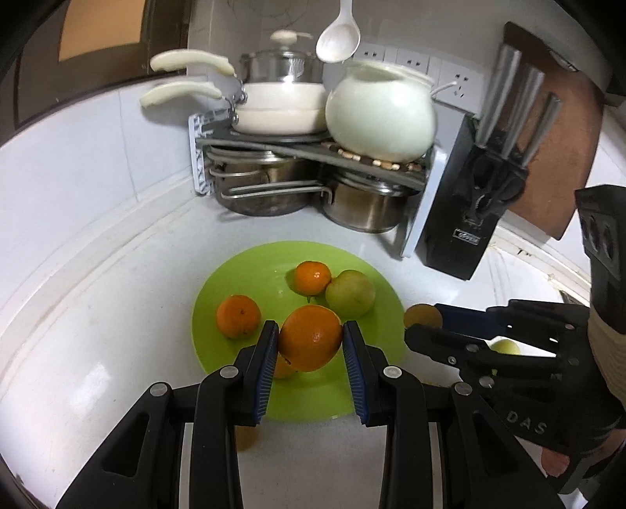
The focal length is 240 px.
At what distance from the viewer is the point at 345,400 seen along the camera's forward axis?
17.4 centimetres

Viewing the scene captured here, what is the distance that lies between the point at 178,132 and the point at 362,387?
1.511ft

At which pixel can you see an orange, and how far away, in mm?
(310, 338), 108 mm

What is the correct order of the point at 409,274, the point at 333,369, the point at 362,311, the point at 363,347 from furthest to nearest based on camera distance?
the point at 409,274 → the point at 362,311 → the point at 333,369 → the point at 363,347

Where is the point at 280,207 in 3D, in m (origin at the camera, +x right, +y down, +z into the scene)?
(-0.049, -0.095, 0.385)

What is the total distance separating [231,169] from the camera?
0.33m

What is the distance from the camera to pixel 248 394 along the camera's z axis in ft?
0.23

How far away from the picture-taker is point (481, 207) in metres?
0.26

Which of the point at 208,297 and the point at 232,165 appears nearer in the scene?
the point at 208,297

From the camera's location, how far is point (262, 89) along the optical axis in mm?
279

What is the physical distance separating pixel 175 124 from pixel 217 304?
332 millimetres

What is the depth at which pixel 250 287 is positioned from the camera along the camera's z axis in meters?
0.27

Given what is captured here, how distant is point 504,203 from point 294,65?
35.0 cm

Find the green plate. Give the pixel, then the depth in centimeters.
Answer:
(242,274), 27.4 centimeters

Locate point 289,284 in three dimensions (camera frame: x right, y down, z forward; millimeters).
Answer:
(-25, 22, 281)

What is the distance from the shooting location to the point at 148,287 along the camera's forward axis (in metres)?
0.26

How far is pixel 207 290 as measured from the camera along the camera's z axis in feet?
0.80

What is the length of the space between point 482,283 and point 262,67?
486 mm

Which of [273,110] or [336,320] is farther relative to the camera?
[273,110]
